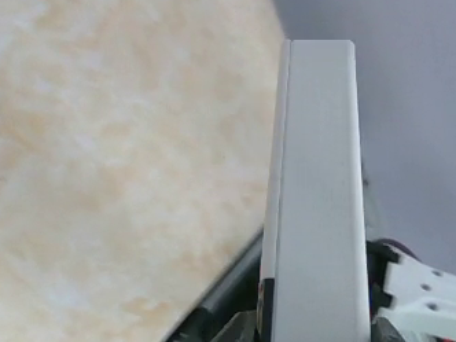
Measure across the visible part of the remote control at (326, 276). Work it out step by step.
Actual size ≈ 2.4 cm
Endpoints: (261, 276), (367, 276)
Apparent size = 367 - 261 = 106 px
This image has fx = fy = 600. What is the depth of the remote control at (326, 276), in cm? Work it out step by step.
Depth = focal length × actual size / apparent size = 600 × 2.4 / 106 = 13.6 cm
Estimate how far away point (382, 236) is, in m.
0.913
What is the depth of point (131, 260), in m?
0.498
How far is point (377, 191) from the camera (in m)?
0.886
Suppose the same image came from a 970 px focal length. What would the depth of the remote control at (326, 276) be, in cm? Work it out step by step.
Depth = focal length × actual size / apparent size = 970 × 2.4 / 106 = 22.0 cm
